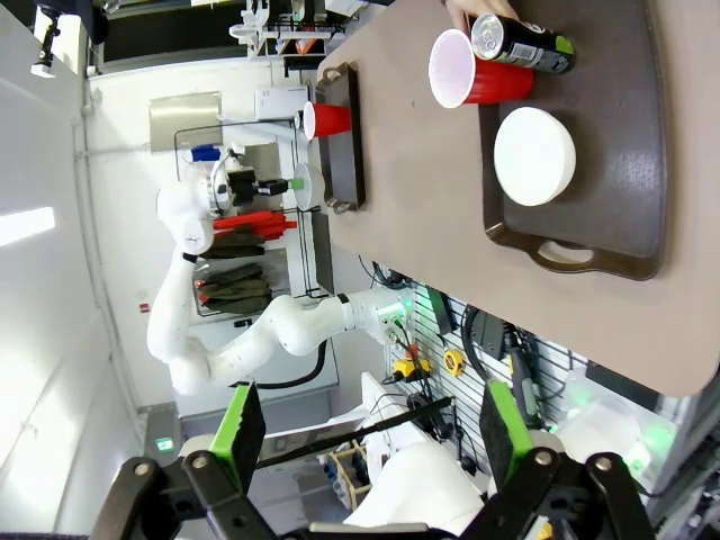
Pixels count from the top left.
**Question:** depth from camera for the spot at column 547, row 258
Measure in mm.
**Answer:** approximately 467 millimetres

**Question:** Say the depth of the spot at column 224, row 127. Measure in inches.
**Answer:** approximately 149.9 inches

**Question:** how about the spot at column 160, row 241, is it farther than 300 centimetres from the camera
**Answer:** yes

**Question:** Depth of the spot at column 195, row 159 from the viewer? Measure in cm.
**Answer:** approximately 378.8 centimetres

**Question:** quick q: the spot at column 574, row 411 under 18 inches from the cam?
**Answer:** no

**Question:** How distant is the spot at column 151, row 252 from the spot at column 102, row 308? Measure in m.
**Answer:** approximately 0.812 metres

